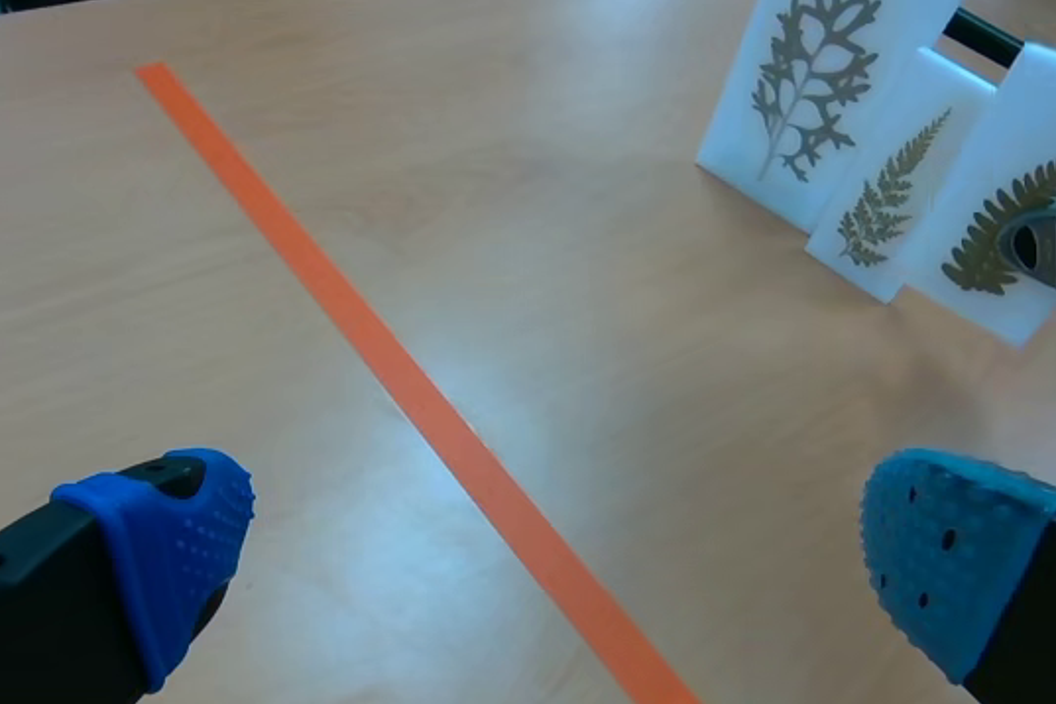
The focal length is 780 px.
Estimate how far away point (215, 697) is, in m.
0.249
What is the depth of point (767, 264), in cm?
39.4
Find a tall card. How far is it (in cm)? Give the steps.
Location: (819, 77)
Opposite edges: (756, 8), (884, 92)
Size in the image = sqrt((884 - 756)^2 + (92 - 8)^2) = 153 px
Actual size: about 7.8 cm
Distance from the camera = focal length * actual size / size in the image = 780 * 7.8 / 153 = 39.8 cm
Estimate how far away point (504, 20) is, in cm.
49.4
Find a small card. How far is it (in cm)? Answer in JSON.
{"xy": [893, 189], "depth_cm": 36.7}
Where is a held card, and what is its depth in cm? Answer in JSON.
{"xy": [1025, 205], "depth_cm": 31.1}
